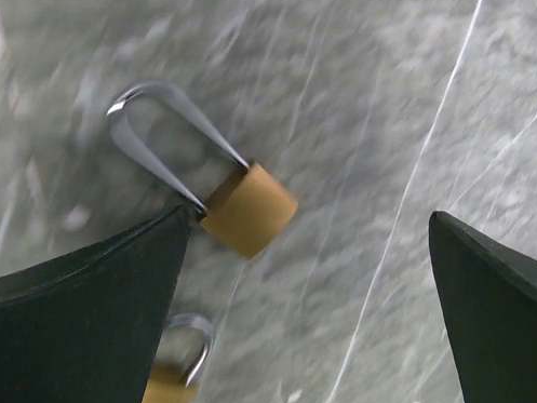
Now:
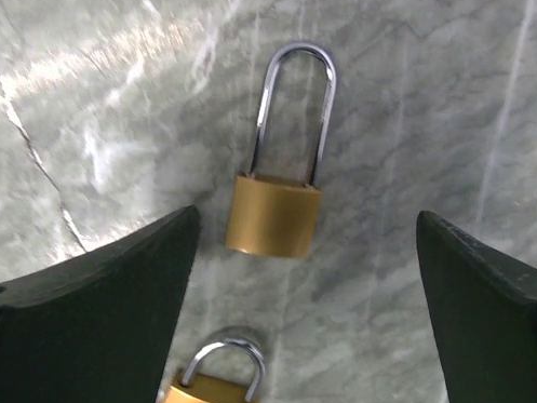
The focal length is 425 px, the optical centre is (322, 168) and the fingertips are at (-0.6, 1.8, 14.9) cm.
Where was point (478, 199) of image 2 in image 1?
[401, 199]
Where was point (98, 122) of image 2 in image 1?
[102, 72]
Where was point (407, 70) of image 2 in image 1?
[379, 86]
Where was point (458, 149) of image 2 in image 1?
[397, 157]
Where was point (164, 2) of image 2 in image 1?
out of view
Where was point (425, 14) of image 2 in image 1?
[399, 45]
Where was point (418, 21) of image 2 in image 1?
[394, 49]
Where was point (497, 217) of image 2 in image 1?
[409, 215]
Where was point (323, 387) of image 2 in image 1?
[251, 365]
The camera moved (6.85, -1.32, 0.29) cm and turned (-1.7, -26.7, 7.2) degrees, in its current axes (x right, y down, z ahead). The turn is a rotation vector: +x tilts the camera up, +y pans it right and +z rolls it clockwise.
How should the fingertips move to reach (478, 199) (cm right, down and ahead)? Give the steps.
Same point in image 1: (401, 199)
Lens distortion: small
With the camera's turn undone = (401, 199) rotated by (1.7, 26.7, -7.2) degrees = (648, 165)
Disparity in x = 648 - 478 = 170 px
Pixels from centre = 648 - 322 = 326 px
Depth = (focal length * move right - pixels from centre * move ahead) / disparity = (425 * 6.85 - 326 * 0.29) / 170 = (2911.25 - 94.54) / 170 = 2816.71 / 170 = 16.6 cm
Right of the camera = (x - centre x) * depth / focal length = (478 - 322) * 16.6 / 425 = 6.1 cm
Down from the camera = (y - centre y) * depth / focal length = (199 - 168) * 16.6 / 425 = 1.2 cm
Offset = (right, down, depth) - fingertips = (6.1, 1.2, 16.6) - (-0.6, 1.8, 14.9) = (6.7, -0.6, 1.7) cm
Between the fingers? no
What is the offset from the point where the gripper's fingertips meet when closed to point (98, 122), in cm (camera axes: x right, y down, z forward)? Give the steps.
Same point in image 1: (102, 72)
Lens distortion: small
With the camera's turn undone = (102, 72) rotated by (1.7, 26.7, -7.2) degrees = (306, 84)
Disparity in x = 306 - 98 = 208 px
Pixels from centre = 306 - 322 = -16 px
Depth = (focal length * move right - pixels from centre * move ahead) / disparity = (425 * 6.85 - (-16) * 0.29) / 208 = (2911.25 - (-4.64)) / 208 = 2915.89 / 208 = 14.0 cm
Right of the camera = (x - centre x) * depth / focal length = (98 - 322) * 14.0 / 425 = -7.4 cm
Down from the camera = (y - centre y) * depth / focal length = (122 - 168) * 14.0 / 425 = -1.5 cm
Offset = (right, down, depth) - fingertips = (-7.4, -1.5, 14.0) - (-0.6, 1.8, 14.9) = (-6.8, -3.3, -0.9) cm
Between the fingers? no
